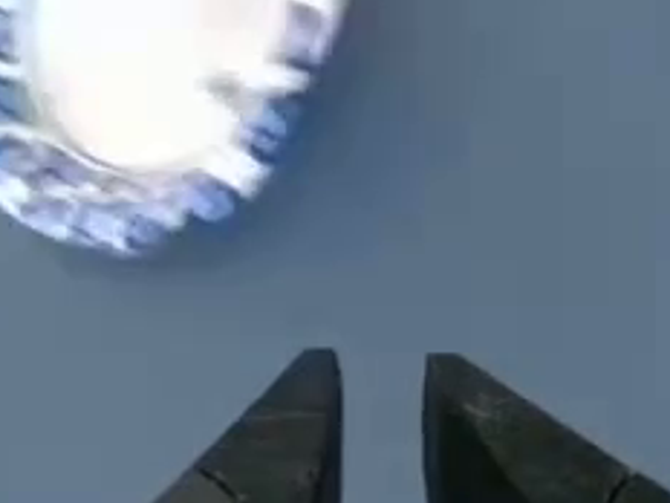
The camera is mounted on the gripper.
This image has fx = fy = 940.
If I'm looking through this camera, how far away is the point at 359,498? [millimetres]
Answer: Roughly 324 millimetres
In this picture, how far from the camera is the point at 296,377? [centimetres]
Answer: Roughly 9.4 centimetres
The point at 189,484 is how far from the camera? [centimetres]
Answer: Roughly 7.1 centimetres
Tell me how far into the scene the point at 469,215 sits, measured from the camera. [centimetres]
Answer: Roughly 33.4 centimetres
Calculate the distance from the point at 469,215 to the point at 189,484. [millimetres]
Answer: Roughly 271 millimetres
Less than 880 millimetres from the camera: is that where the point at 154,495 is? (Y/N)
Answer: Y
